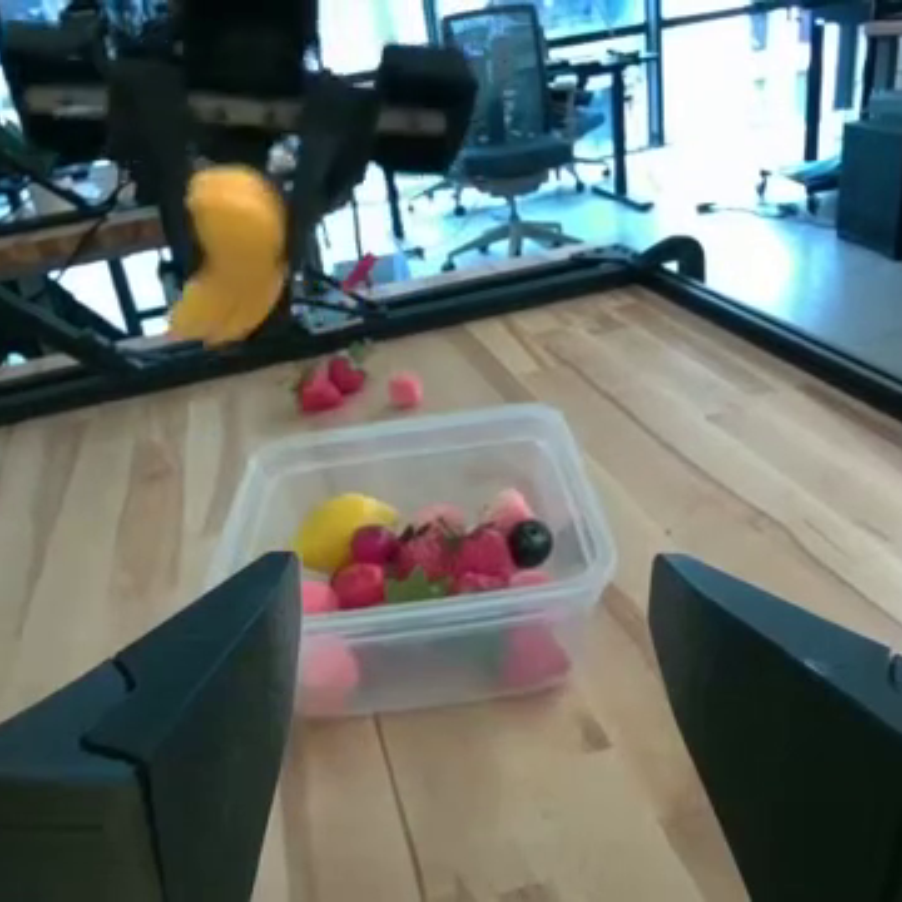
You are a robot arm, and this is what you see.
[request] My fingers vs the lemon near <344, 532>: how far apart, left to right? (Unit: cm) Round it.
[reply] left by 5
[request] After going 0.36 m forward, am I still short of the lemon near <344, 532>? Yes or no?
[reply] No
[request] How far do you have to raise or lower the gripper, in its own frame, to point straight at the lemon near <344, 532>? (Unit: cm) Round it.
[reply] down by 13
